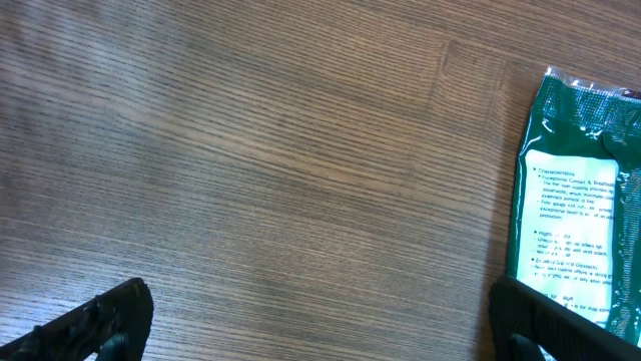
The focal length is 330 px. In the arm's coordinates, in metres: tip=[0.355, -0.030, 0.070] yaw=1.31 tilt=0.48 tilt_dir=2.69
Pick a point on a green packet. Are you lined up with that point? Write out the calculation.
Green packet: at (575, 249)
Going straight down, the gripper lands at: (304, 245)
Error right in the picture ≈ 0.148 m
Error up in the picture ≈ -0.001 m
Picture right, in the arm's axes = (cos(yaw), sin(yaw)) = (cos(1.31), sin(1.31)) = (0.258, 0.966)
Picture up, in the arm's axes = (-sin(yaw), cos(yaw)) = (-0.966, 0.258)
Move = error right × picture right + error up × picture up = 0.148 × (0.258, 0.966) + (-0.001) × (-0.966, 0.258) = (0.039, 0.143) m
Goal = tip + move = (0.355, -0.030) + (0.039, 0.143) = (0.394, 0.113) m
Length of the move = √(0.039² + 0.143²) = 0.148 m
Lined up (within 0.02 m)? 0.148 ≥ 0.02, so no
